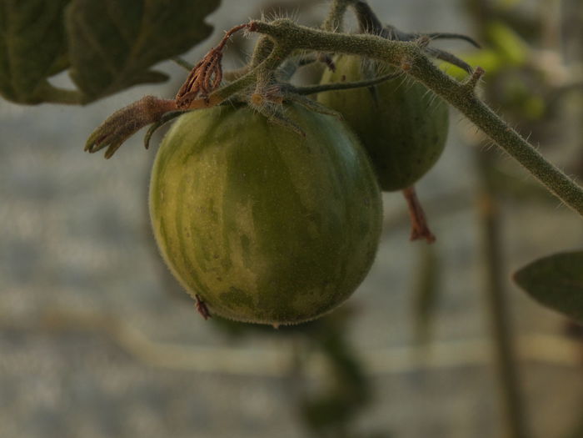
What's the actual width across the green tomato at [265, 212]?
4.2 cm.

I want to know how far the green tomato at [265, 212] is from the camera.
21.7 cm.

